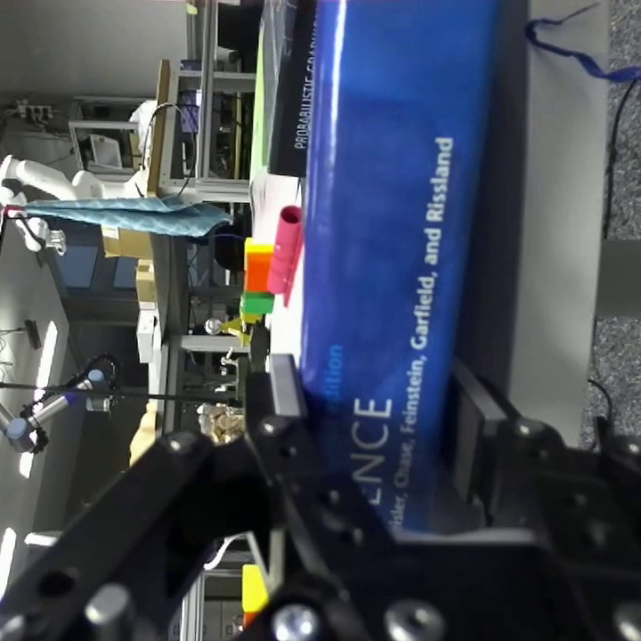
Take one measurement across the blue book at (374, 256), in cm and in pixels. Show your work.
Actual size ~ 3.4 cm
Edges: (304, 249), (464, 266)
Size in the image = sqrt((464 - 304)**2 + (266 - 249)**2) = 161 px
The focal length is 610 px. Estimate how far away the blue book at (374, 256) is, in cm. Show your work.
Distance = focal length * actual size / size in the image = 610 * 3.4 / 161 = 12.9 cm
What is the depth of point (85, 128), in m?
4.90
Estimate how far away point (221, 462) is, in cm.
12.0
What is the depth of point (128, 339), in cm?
564.8
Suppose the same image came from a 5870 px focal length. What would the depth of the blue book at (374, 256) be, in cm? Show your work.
Distance = focal length * actual size / size in the image = 5870 * 3.4 / 161 = 124.0 cm
